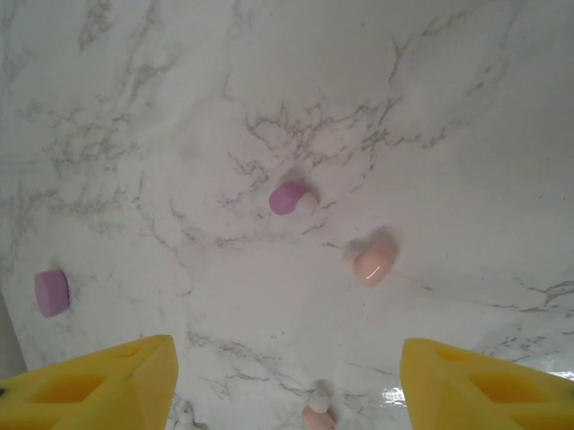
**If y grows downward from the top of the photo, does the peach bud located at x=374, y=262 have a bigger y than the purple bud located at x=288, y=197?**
Yes.

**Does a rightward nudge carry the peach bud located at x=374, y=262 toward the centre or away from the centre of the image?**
Away from the centre.

